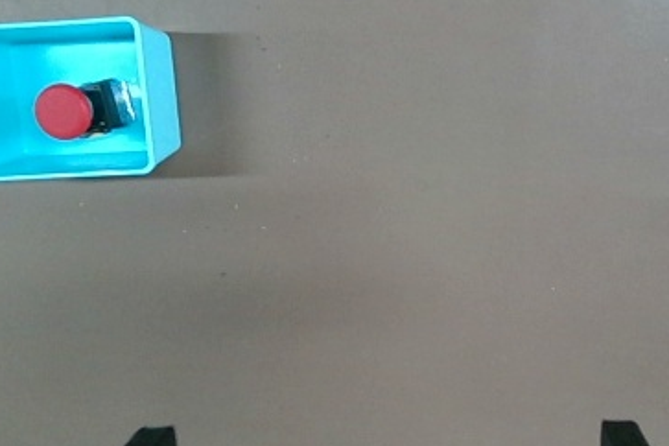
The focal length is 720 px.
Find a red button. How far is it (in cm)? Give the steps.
Position in the image: (61, 105)
Endpoints: (35, 111), (93, 111)
Apparent size = 93 - 35 = 58 px
True size ≈ 3.9 cm
Depth = focal length · true size / apparent size = 720 · 3.9 / 58 = 48.4 cm
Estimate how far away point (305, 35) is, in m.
0.547
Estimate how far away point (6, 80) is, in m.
0.546
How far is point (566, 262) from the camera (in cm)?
56.9
